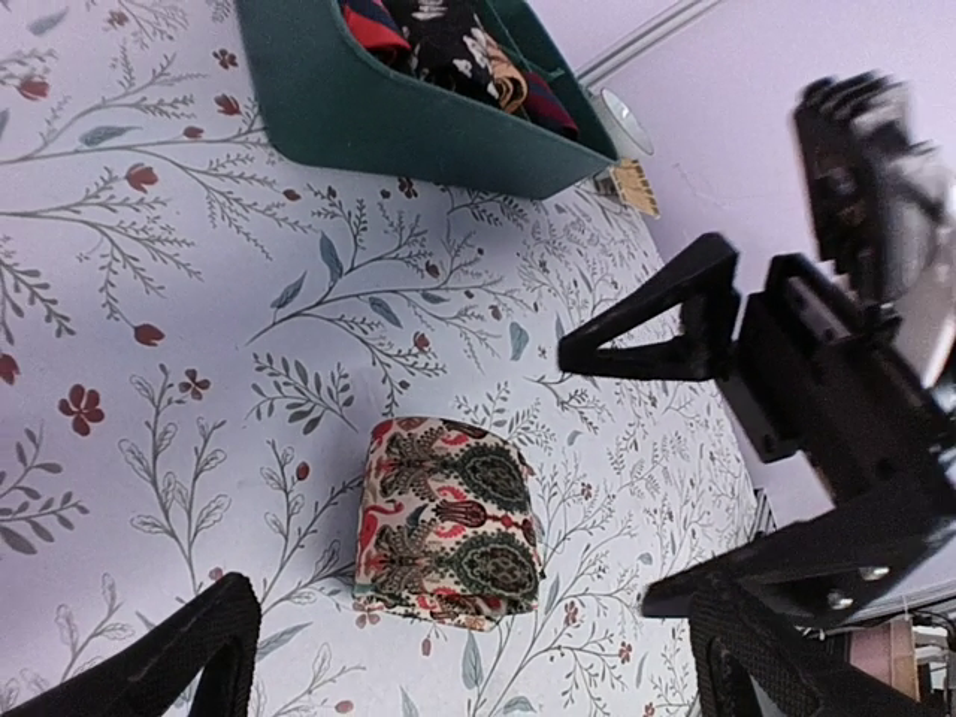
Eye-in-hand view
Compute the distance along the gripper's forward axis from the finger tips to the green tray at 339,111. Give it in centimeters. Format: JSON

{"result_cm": 18}

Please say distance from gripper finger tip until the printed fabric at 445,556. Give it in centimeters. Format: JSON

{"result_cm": 7}

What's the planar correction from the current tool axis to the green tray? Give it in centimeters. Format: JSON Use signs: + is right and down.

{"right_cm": -6, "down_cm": -10}

